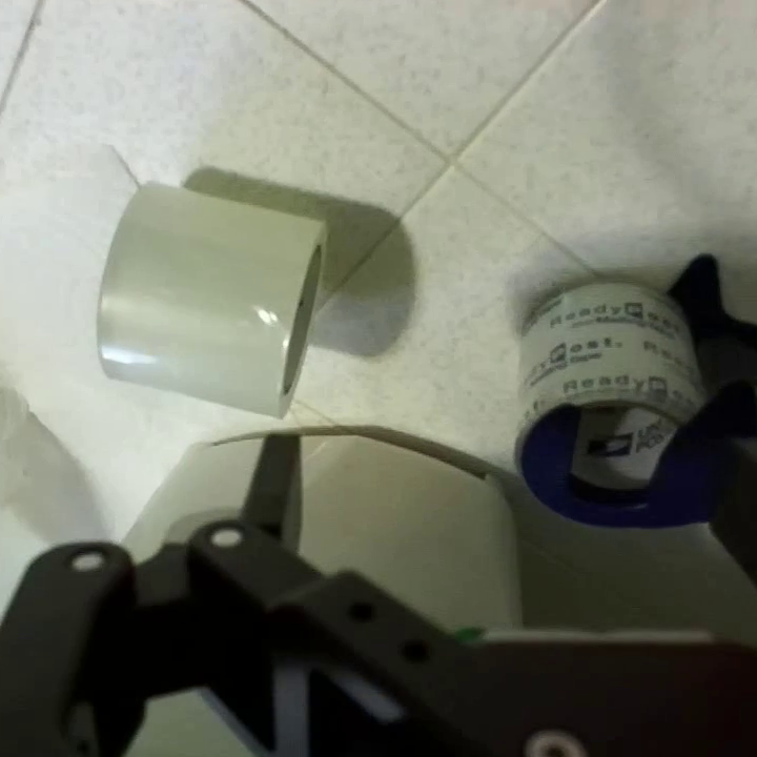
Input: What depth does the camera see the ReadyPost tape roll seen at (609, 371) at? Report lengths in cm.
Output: 19.8 centimeters
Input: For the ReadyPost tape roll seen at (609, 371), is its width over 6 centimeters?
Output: No
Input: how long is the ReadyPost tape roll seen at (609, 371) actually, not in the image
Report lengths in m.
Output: 0.069 meters
